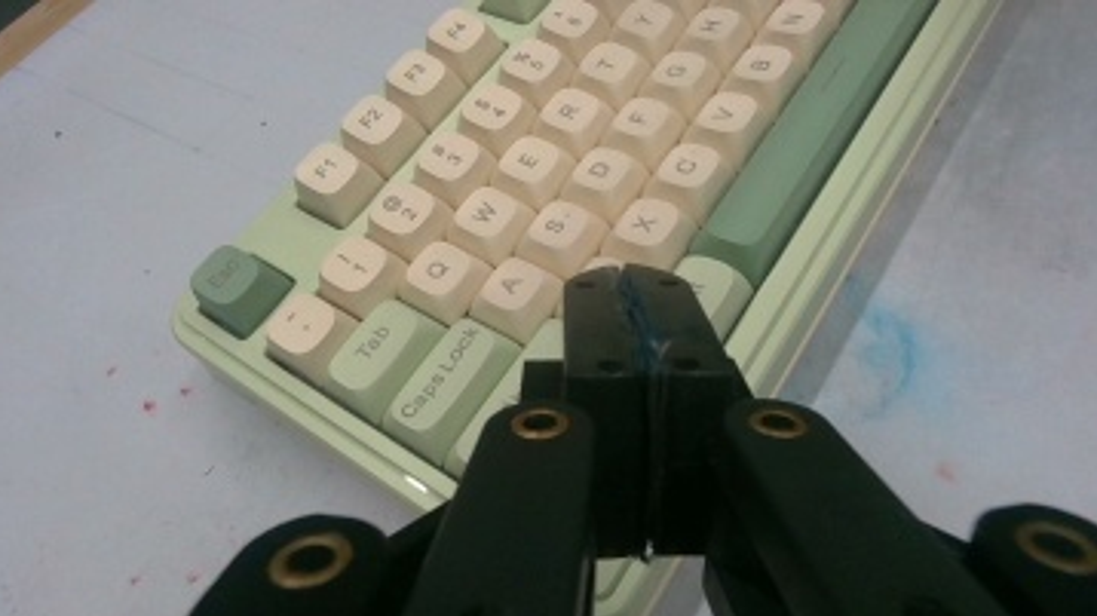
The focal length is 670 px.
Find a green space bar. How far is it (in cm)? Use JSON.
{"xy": [767, 197], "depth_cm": 15.3}
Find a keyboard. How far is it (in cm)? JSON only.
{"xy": [681, 136], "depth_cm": 16.9}
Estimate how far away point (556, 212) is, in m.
0.160
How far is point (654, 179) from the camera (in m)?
0.159
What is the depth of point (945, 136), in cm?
18.3
